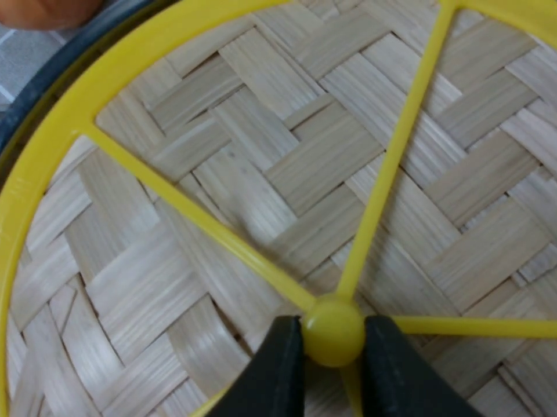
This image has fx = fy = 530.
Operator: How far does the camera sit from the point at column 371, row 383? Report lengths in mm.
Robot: Somewhere near 97 mm.
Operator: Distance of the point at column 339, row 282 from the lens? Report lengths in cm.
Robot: Its depth is about 12.3 cm.
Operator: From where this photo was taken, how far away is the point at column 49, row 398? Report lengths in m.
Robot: I'd say 0.137 m.
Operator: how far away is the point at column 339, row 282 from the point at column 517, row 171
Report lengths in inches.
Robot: Roughly 2.1 in in a straight line.
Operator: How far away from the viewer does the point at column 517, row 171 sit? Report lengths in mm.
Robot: The point at column 517, row 171 sits about 128 mm away.
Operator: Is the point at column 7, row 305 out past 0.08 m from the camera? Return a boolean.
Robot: True
